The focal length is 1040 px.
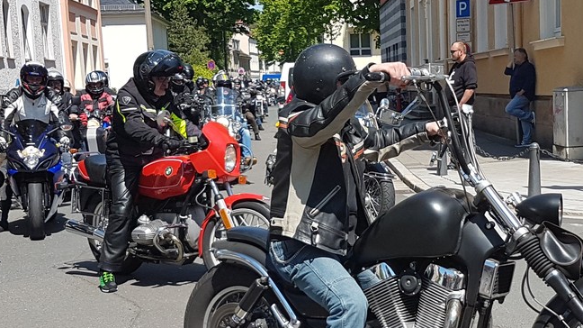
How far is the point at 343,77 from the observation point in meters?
3.89

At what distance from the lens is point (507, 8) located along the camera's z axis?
2051 cm

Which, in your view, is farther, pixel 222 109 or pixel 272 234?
pixel 222 109

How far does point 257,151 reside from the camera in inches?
908

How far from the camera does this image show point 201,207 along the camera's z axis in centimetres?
781

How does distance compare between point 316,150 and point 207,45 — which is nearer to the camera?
point 316,150

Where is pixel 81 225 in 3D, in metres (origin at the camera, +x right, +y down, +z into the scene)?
(-1.66, 0.49, 8.50)

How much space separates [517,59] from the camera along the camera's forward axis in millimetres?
17140

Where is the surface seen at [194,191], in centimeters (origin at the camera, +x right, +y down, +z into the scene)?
(-70, 20, 779)

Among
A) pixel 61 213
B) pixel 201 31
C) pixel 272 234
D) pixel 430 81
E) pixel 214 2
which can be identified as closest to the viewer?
pixel 430 81

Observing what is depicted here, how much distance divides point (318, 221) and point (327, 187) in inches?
5.4

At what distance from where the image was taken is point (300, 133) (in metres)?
3.88

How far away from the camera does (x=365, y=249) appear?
4.00 m

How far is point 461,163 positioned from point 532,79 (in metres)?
13.6

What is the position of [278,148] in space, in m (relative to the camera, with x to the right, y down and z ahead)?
(-0.05, -0.06, 4.23)

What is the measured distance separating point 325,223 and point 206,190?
3.84m

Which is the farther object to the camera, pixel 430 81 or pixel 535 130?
pixel 535 130

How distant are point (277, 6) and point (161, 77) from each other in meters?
62.8

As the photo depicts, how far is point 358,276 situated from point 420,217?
0.47 m

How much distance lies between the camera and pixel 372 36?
67834 millimetres

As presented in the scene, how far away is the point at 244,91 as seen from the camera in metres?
32.4

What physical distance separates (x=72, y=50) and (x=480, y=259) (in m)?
36.4

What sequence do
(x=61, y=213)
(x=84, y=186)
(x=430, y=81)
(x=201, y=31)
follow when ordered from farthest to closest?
(x=201, y=31) → (x=61, y=213) → (x=84, y=186) → (x=430, y=81)
